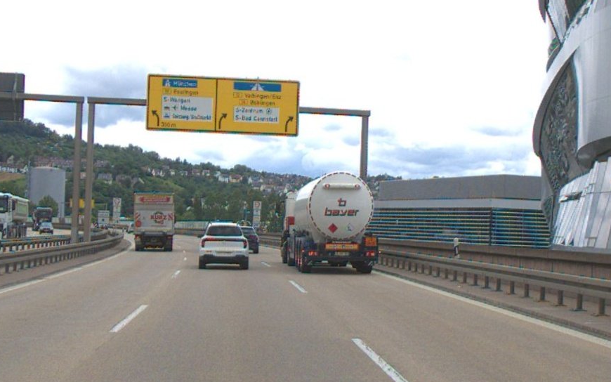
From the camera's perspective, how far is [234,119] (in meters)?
59.7

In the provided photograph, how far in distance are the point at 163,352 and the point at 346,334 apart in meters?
3.55

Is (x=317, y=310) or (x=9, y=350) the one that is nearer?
(x=9, y=350)

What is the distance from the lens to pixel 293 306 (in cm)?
2290

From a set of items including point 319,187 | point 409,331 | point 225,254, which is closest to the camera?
point 409,331

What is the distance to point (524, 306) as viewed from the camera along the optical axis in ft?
74.1

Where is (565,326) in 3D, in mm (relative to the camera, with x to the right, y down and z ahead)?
(4274, 2123, 18711)

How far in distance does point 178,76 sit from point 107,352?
46.4m

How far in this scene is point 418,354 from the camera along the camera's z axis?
46.7ft

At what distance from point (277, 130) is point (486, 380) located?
4847 cm

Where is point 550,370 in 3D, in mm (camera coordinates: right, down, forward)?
(2748, 1923, 12754)

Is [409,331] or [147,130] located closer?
[409,331]

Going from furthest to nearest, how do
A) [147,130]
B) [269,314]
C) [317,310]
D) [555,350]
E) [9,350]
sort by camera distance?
[147,130] > [317,310] > [269,314] > [555,350] > [9,350]

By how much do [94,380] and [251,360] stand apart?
8.40 feet

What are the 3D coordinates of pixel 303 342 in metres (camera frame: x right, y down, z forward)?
(-0.03, 1.99, 15.59)

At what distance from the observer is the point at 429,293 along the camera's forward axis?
2777cm

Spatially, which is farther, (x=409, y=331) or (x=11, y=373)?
(x=409, y=331)

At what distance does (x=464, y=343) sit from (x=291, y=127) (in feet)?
147

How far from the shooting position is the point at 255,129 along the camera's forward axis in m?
59.9

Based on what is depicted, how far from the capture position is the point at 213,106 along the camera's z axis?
59651 millimetres

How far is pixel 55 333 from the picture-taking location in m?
16.5

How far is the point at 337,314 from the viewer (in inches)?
808

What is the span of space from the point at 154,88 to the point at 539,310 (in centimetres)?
4051
